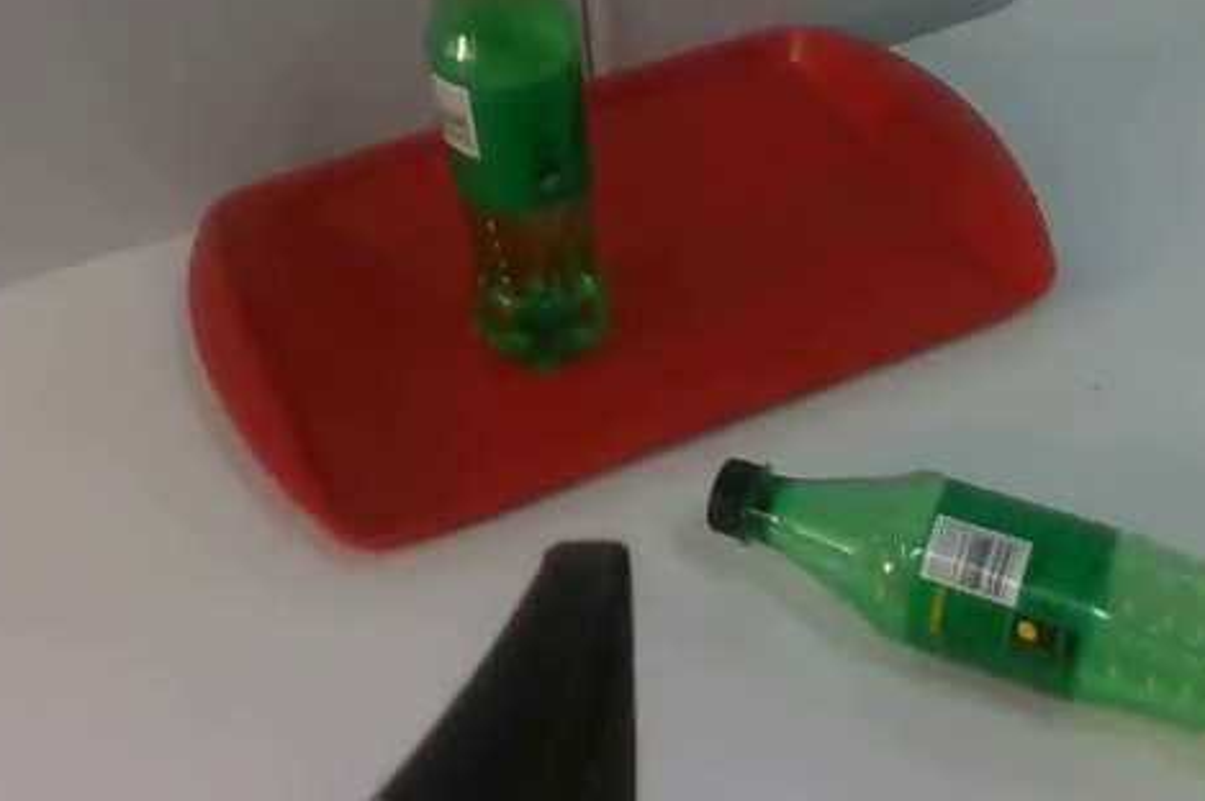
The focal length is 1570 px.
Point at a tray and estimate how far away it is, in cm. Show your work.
Location: (815, 211)
Opposite edges: (224, 405), (989, 126)
Span in pixels = √((989 − 224)² + (405 − 126)²) = 814 px
Physical span ≈ 38.6 cm
Depth = focal length × physical span ÷ span in pixels = 1570 × 38.6 ÷ 814 = 74.4 cm
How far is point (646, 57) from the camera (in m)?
0.86
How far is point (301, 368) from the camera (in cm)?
69.9
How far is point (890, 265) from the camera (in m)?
0.74
